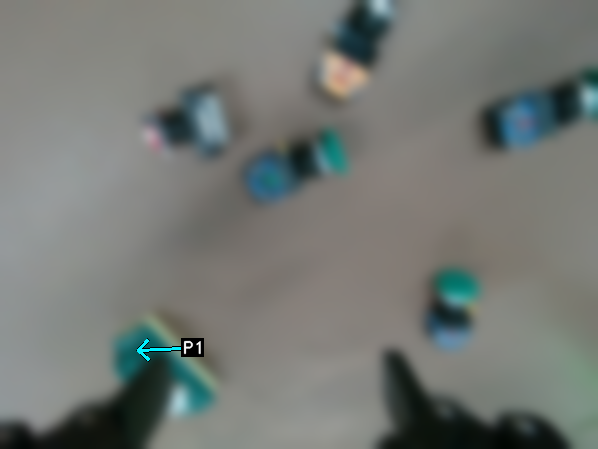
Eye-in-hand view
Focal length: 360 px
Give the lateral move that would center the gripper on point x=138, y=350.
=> 5.8 inches left
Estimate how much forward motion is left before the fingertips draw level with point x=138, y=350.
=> 7.3 inches
